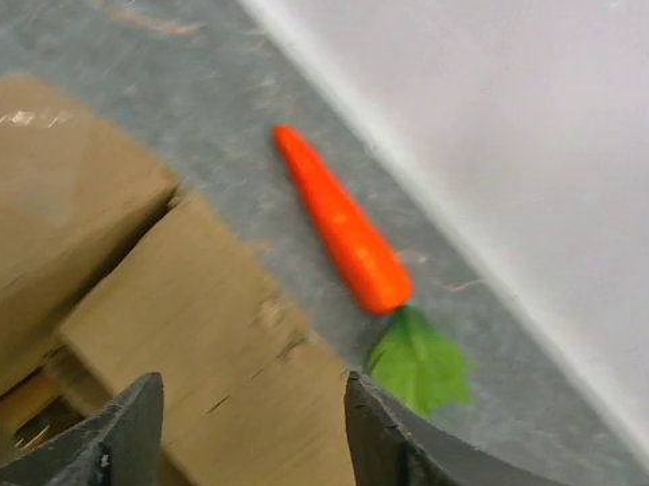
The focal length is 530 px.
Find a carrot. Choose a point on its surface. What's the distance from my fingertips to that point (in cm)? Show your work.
Where the fingertips would meet: at (253, 387), depth ≈ 14.9 cm
Carrot: at (364, 257), depth ≈ 40.5 cm
Forward = object depth - fingertip depth = 40.5 - 14.9 = 25.6 cm
Right of the fingertips ≈ 8.1 cm
Down from the fingertips ≈ -6.8 cm
Straight-line distance = √(forward² + right² + down²) = √(25.6² + 8.1² + (-6.8)²) = 27.7 cm
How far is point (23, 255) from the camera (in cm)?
16.3
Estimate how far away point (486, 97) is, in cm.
41.9
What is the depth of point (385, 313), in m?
0.41
